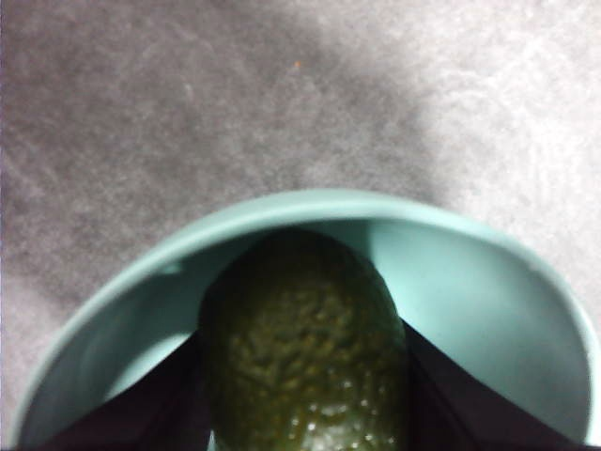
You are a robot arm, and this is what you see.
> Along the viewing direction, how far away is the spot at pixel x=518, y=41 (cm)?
12.1 centimetres
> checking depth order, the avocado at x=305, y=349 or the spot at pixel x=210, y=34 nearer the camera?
the avocado at x=305, y=349
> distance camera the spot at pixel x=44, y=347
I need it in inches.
5.3 inches
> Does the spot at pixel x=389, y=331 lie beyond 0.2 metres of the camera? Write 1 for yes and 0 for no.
0
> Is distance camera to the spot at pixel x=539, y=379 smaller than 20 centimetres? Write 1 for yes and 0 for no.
1
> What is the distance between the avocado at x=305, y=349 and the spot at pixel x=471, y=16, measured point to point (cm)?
10.0 centimetres
